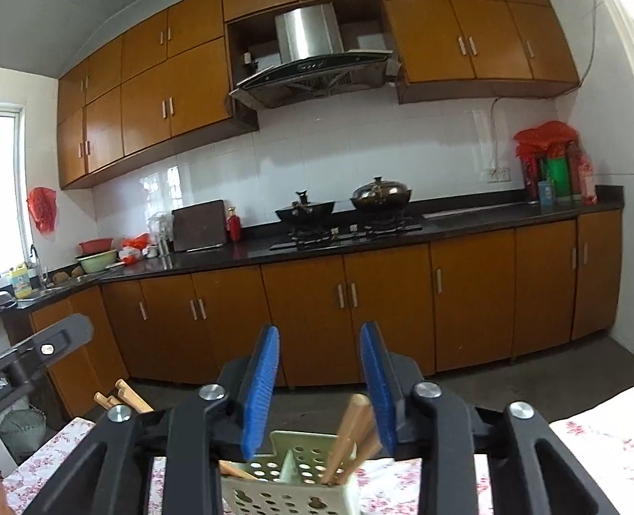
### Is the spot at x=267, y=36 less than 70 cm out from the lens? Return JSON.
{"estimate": false}

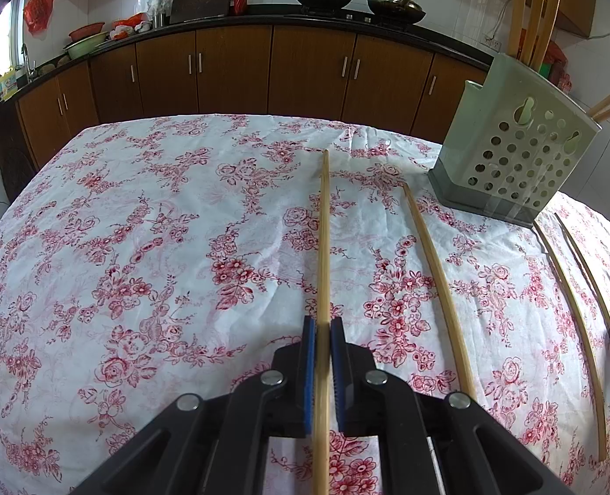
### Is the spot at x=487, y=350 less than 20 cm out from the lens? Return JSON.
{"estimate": true}

